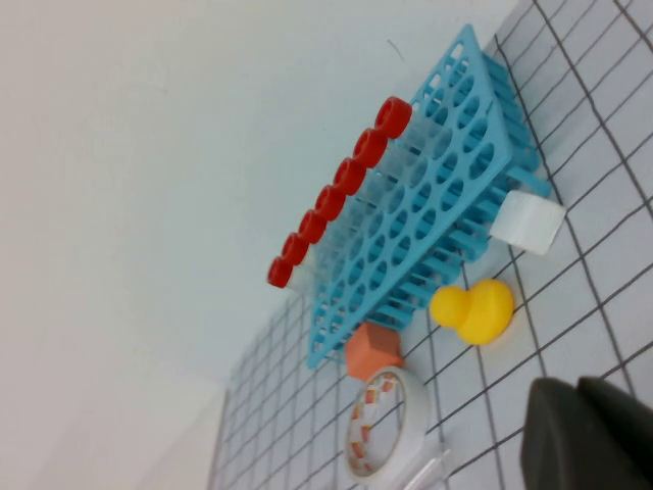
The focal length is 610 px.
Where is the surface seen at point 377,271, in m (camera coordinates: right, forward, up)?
(0.046, 0.489, -0.014)

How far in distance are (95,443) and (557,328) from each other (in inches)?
35.73

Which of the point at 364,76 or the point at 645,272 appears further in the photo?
the point at 364,76

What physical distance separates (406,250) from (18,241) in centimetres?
52.0

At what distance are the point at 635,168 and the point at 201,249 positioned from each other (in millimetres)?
521

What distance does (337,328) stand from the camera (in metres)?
0.527

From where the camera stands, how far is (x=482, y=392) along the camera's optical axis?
1.285 ft

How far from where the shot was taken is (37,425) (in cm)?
102.6

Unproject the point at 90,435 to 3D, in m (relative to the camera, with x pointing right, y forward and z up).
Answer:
(-0.380, 1.034, -0.303)

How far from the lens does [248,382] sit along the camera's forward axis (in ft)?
2.660

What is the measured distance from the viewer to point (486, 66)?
1.510 ft

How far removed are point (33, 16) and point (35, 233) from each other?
0.895 feet

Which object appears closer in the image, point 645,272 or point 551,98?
point 645,272

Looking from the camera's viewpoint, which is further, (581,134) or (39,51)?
(39,51)

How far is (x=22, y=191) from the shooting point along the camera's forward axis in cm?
70.9

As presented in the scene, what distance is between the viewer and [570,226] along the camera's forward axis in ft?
1.248

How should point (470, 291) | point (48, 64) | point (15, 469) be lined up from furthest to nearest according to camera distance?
1. point (15, 469)
2. point (48, 64)
3. point (470, 291)

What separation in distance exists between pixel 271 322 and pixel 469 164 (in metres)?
0.454

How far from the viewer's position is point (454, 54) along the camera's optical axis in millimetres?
553

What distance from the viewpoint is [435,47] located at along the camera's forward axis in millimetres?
577

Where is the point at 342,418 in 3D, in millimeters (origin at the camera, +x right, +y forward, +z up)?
(21, 543, -145)

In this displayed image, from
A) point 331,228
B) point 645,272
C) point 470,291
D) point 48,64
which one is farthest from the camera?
point 48,64

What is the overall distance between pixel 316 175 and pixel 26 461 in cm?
81.6
